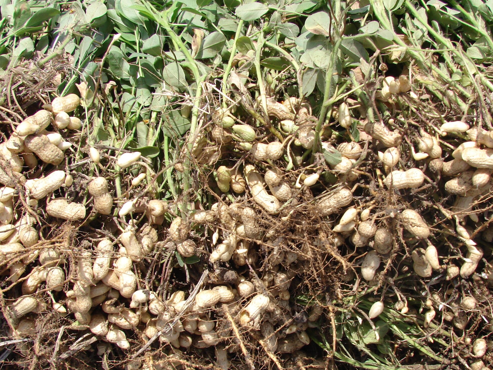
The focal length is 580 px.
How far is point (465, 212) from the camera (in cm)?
43.3
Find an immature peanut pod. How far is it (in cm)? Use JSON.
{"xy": [405, 179], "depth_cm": 43.5}
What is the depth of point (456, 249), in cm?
45.3
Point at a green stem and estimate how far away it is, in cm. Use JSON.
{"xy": [326, 94], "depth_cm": 41.8}
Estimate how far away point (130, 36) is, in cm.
52.8
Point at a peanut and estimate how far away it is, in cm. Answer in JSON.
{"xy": [260, 191], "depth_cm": 45.6}
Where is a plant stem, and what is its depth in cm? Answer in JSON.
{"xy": [230, 64], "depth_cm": 46.3}
